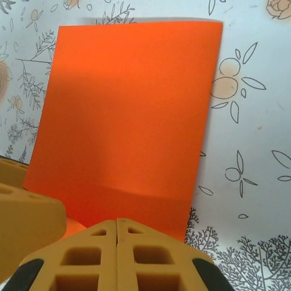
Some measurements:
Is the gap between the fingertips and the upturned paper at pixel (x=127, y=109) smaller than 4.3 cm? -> No.
